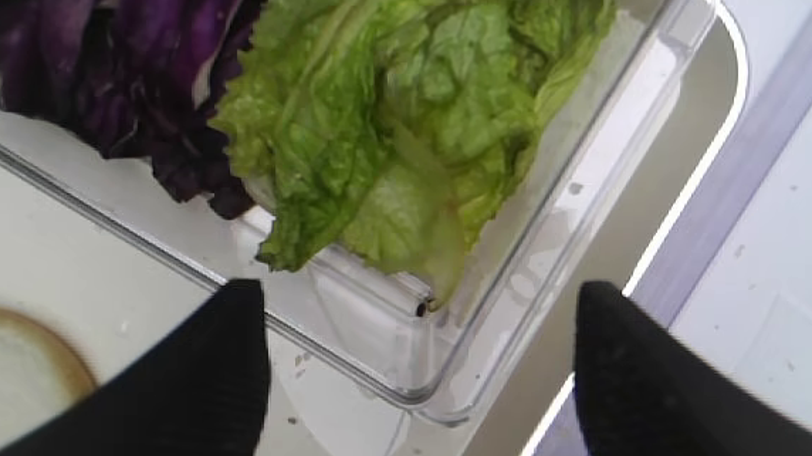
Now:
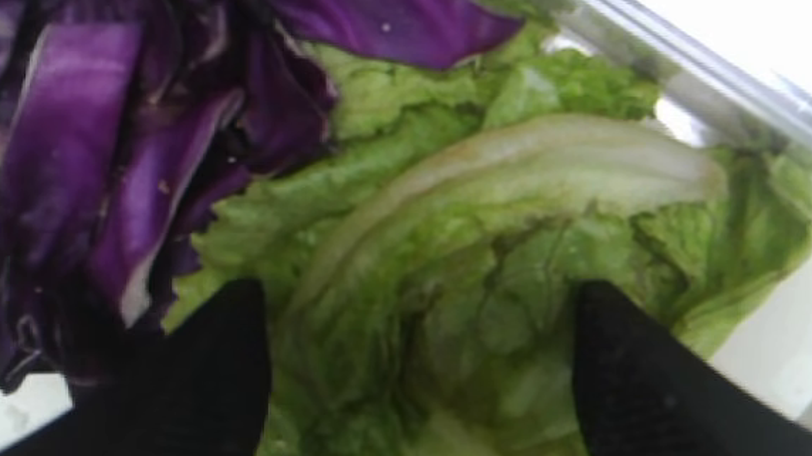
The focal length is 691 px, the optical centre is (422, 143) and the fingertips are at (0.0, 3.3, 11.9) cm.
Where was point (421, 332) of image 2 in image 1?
[386, 83]
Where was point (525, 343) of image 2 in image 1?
[450, 91]
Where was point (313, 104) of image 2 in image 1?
out of view
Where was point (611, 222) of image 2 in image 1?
[494, 6]
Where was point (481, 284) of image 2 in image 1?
[421, 50]
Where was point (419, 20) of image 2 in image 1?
out of view
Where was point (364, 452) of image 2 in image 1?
[354, 167]
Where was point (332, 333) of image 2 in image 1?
[331, 84]
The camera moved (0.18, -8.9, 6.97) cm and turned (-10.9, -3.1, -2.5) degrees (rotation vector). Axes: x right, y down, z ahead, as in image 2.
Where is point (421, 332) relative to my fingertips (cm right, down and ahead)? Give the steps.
Match in image 1: (386, 83)
Lens distortion: small
Without the rotation = (386, 83) rotated by (10.9, 3.1, 2.5) degrees = (429, -54)
Disparity in y = -54 - 332 = -386 px
Pixels from centre = -54 - 143 = -197 px
Depth = (focal length * move down - pixels from centre * move ahead) / disparity = (691 * (-8.9) - (-197) * 6.97) / (-386) = (-6149.9 - (-1373.09)) / (-386) = -4776.81 / (-386) = 12.4 cm
Right of the camera = (x - centre x) * depth / focal length = (421 - 422) * 12.4 / 691 = 0.0 cm
Down from the camera = (y - centre y) * depth / focal length = (332 - 143) * 12.4 / 691 = 3.4 cm
From the fingertips = (right, down, depth) - fingertips = (0.0, 3.4, 12.4) - (0.0, 3.3, 11.9) = (0.0, 0.1, 0.5) cm
Between the fingers? yes
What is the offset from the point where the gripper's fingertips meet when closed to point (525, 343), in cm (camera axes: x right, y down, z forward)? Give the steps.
Match in image 1: (450, 91)
Lens distortion: small
Without the rotation = (450, 91) rotated by (10.9, 3.1, 2.5) degrees = (495, -43)
Disparity in y = -43 - 343 = -386 px
Pixels from centre = -43 - 143 = -186 px
Depth = (focal length * move down - pixels from centre * move ahead) / disparity = (691 * (-8.9) - (-186) * 6.97) / (-386) = (-6149.9 - (-1296.42)) / (-386) = -4853.48 / (-386) = 12.6 cm
Right of the camera = (x - centre x) * depth / focal length = (525 - 422) * 12.6 / 691 = 1.9 cm
Down from the camera = (y - centre y) * depth / focal length = (343 - 143) * 12.6 / 691 = 3.6 cm
From the fingertips = (right, down, depth) - fingertips = (1.9, 3.6, 12.6) - (0.0, 3.3, 11.9) = (1.9, 0.3, 0.7) cm
Between the fingers? yes
